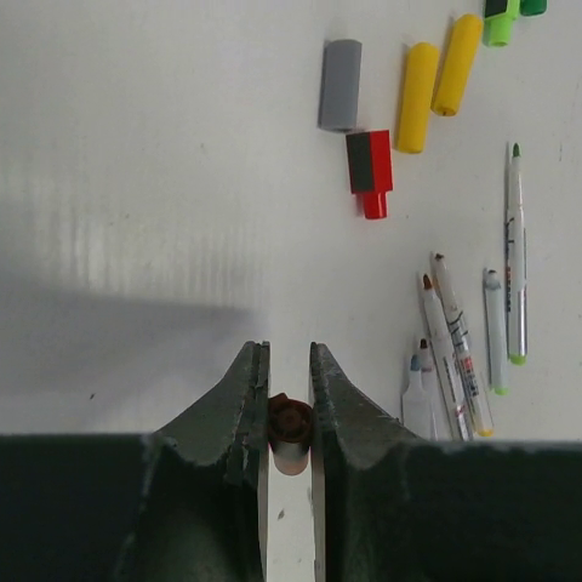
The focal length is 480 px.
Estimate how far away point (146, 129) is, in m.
0.133
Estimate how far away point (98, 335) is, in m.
0.135
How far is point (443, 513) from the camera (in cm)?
3.4
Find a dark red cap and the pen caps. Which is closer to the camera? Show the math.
Dark red cap: at (290, 427), depth ~ 11.2 cm
Pen caps: at (417, 97), depth ~ 19.4 cm
Compare the depths: 11.2 < 19.4
Closer: dark red cap
